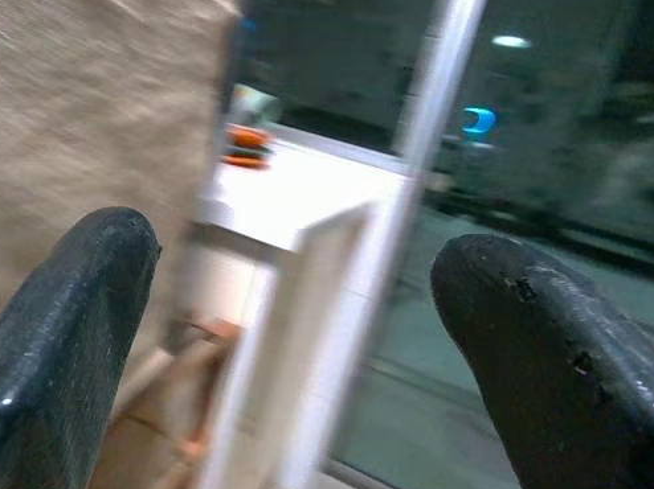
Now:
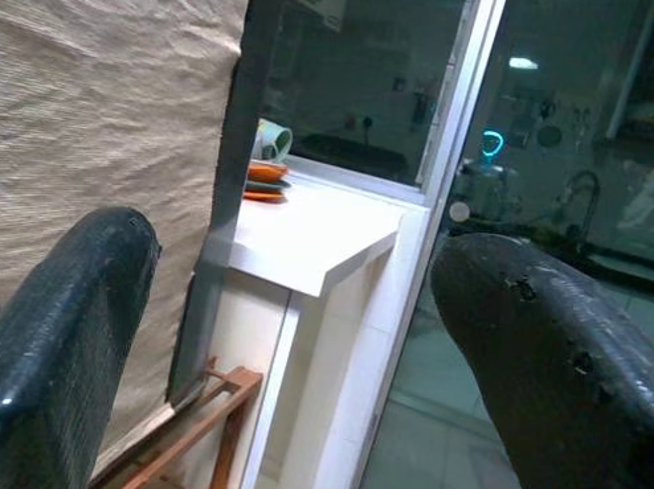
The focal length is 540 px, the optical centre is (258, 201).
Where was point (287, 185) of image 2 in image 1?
[271, 152]
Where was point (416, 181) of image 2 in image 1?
[397, 151]
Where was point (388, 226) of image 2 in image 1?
[368, 193]
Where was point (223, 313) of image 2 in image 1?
[204, 268]
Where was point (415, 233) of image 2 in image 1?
[394, 200]
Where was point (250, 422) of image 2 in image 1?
[228, 372]
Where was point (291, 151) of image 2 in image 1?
[278, 120]
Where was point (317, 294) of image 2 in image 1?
[294, 251]
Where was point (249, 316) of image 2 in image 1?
[229, 271]
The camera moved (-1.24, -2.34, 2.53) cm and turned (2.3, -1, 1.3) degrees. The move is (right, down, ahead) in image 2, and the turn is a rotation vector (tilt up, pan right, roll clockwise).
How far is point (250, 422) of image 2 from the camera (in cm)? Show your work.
Match in image 1: (228, 372)
Lens distortion: small
Without the rotation = (228, 372) rotated by (-2.3, 1, -1.3) degrees = (241, 397)
Parallax in y = 397 − 422 = -25 px
Pixels from centre = 397 − 201 = 196 px
Depth = (focal length × move down − pixels from centre × move ahead) / parallax = (540 × (-2.34) − 196 × 2.53) / (-25) = (-1263.6 − 495.88) / (-25) = -1759.48 / (-25) = 70.4 cm
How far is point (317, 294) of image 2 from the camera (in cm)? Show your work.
Match in image 1: (294, 251)
Lens distortion: small
Without the rotation = (294, 251) rotated by (-2.3, 1, -1.3) degrees = (305, 272)
Parallax in y = 272 − 294 = -22 px
Pixels from centre = 272 − 201 = 71 px
Depth = (focal length × move down − pixels from centre × move ahead) / parallax = (540 × (-2.34) − 71 × 2.53) / (-22) = (-1263.6 − 179.63) / (-22) = -1443.23 / (-22) = 65.6 cm
